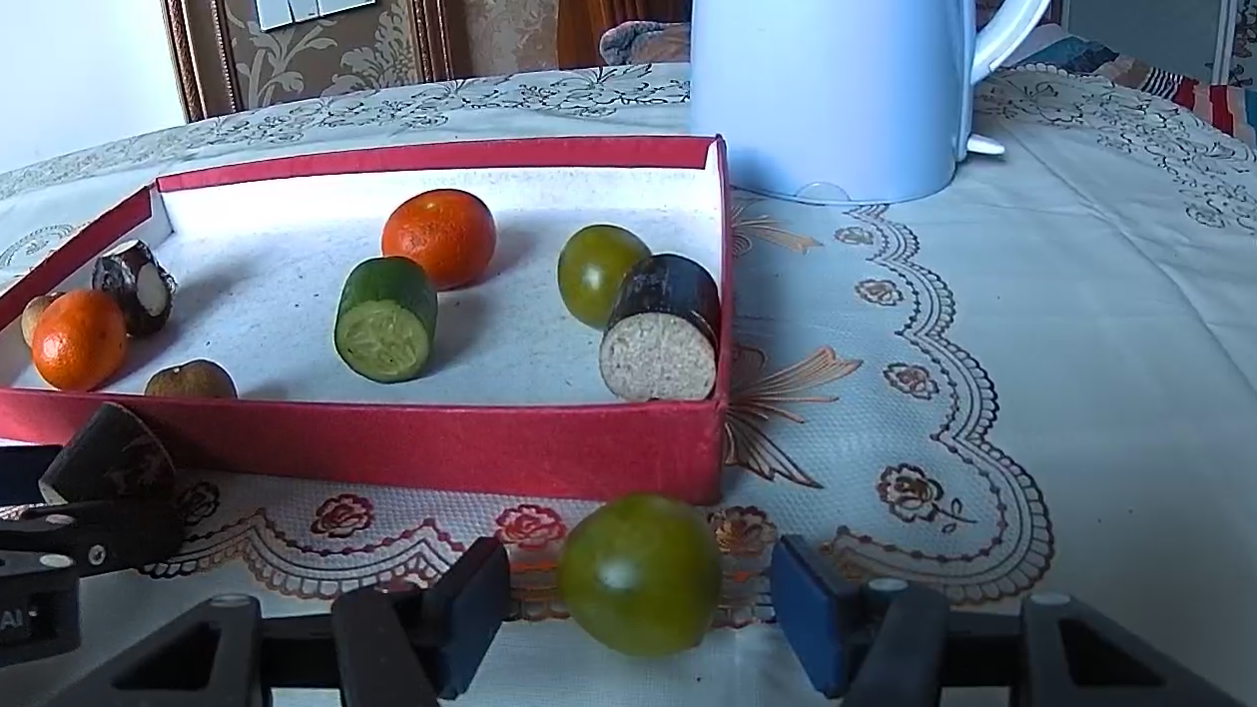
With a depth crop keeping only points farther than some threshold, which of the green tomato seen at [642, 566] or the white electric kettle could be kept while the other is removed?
The white electric kettle.
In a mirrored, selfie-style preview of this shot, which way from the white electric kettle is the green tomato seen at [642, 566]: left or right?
Right.
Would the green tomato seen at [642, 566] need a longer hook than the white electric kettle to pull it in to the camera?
No.
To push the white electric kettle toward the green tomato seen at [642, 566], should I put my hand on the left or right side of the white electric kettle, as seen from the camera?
Right.
